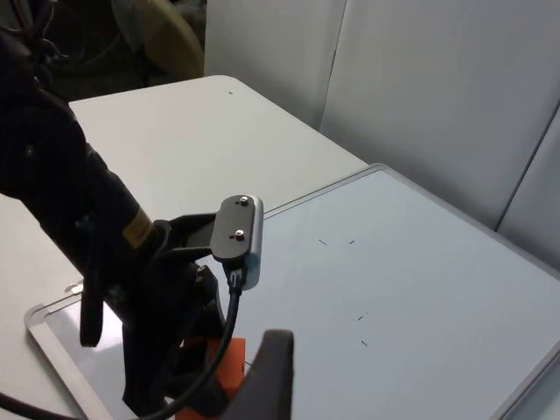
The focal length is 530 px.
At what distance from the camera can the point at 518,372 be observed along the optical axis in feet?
1.909

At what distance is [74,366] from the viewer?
0.512m

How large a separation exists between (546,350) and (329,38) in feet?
2.031

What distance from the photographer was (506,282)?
2.287 ft

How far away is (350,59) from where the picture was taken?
0.926 meters

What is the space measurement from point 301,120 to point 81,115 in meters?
0.413

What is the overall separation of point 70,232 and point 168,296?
7.5 cm

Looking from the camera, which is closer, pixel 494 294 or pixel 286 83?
pixel 494 294

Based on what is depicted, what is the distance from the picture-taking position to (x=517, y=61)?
2.325 ft

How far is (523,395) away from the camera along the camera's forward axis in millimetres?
560

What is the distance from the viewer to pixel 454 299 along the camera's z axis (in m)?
0.659

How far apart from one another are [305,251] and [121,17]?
1.844m

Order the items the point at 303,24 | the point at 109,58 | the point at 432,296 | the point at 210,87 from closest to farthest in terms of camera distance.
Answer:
1. the point at 432,296
2. the point at 303,24
3. the point at 210,87
4. the point at 109,58

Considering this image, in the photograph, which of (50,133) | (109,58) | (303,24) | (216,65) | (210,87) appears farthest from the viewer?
(109,58)

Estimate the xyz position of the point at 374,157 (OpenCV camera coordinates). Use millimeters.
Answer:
(170, -121, 954)

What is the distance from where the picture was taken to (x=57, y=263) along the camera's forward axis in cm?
62.3

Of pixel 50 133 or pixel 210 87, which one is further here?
pixel 210 87

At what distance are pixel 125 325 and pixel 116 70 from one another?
266.2cm

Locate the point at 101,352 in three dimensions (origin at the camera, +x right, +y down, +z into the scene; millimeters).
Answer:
(-175, 126, 532)

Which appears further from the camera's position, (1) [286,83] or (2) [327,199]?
(1) [286,83]

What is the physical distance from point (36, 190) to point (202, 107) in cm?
71.7

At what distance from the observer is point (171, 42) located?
6.621 feet

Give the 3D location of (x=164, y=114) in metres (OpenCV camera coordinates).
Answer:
(-0.201, -0.195, 0.940)
